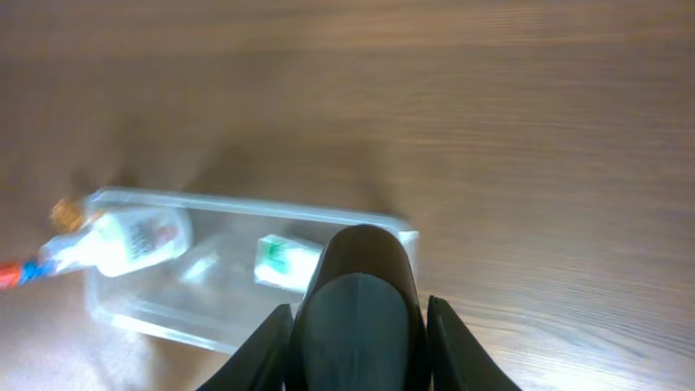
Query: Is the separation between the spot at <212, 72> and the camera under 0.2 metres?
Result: no
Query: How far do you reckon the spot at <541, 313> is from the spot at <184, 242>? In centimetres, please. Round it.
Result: 40 centimetres
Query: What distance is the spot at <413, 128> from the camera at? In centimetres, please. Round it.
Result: 35 centimetres
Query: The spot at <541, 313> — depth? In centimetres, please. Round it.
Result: 33 centimetres
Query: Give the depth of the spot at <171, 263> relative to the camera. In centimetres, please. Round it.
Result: 44 centimetres
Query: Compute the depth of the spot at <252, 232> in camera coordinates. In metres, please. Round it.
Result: 0.41 metres
